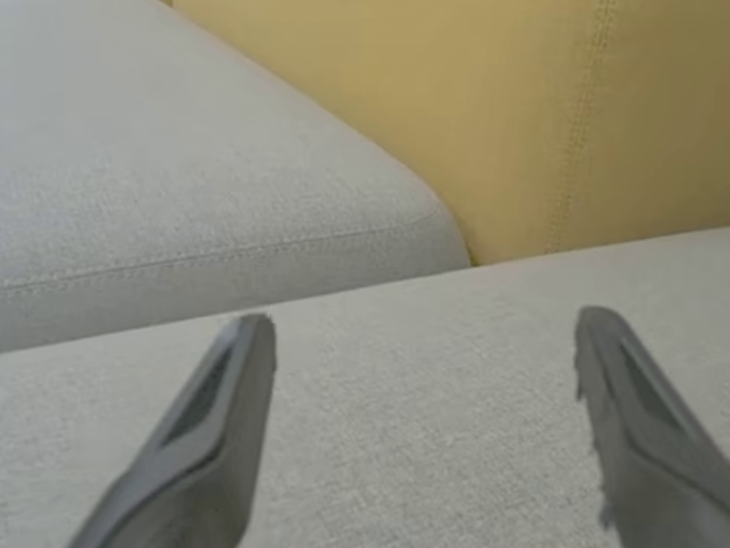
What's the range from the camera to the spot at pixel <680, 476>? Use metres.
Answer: 0.075 metres
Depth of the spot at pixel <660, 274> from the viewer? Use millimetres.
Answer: 453 millimetres
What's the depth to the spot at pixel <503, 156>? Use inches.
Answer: 25.2 inches
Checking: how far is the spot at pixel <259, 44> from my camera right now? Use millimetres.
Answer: 1069 millimetres
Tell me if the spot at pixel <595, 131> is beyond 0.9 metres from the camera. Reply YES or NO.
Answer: NO
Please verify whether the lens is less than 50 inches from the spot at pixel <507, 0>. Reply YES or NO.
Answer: YES
